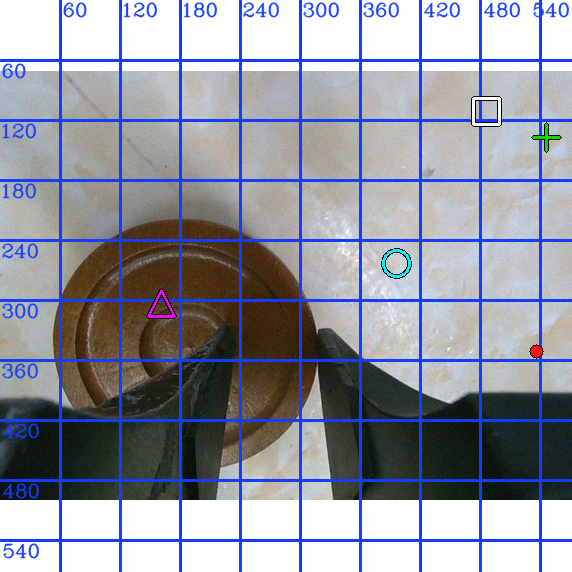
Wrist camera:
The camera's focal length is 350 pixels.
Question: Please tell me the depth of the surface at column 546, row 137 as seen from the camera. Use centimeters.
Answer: 16

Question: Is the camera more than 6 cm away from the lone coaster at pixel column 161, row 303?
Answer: yes

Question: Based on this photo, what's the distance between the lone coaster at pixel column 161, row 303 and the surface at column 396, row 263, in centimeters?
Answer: 10

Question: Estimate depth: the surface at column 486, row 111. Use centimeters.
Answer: 15

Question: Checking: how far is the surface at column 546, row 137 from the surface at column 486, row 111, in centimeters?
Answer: 3

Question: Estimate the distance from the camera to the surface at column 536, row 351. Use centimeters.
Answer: 17

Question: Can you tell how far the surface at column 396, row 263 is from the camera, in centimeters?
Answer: 16

